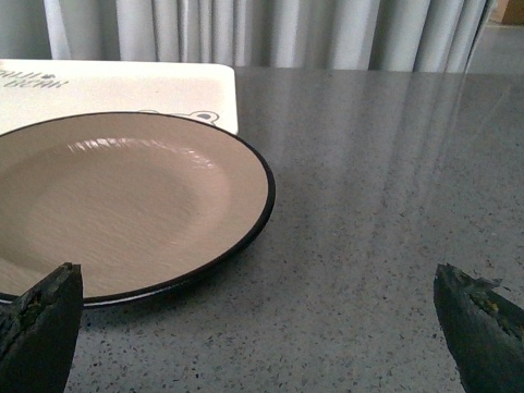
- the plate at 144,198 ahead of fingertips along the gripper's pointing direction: 7.7 in
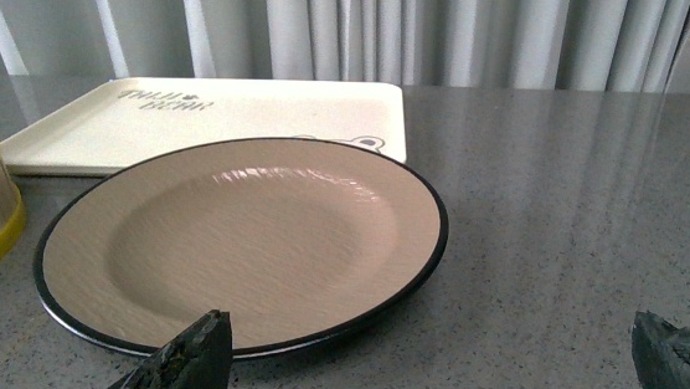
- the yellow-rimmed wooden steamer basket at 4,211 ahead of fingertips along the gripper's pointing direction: 8.4 in
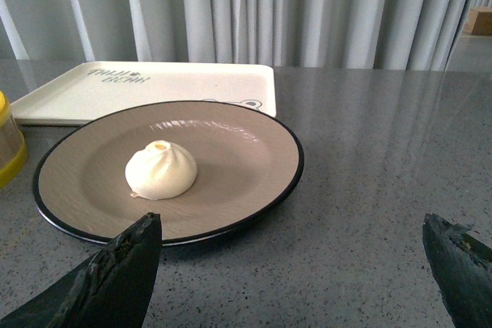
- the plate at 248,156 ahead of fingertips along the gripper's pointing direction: 7.9 in
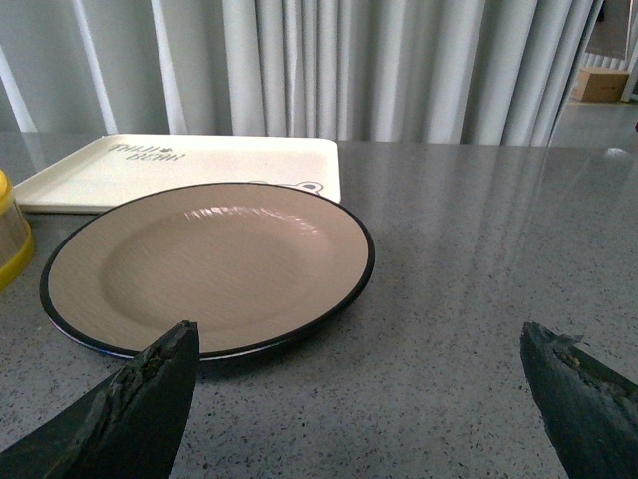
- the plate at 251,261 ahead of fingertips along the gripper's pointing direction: 7.7 in
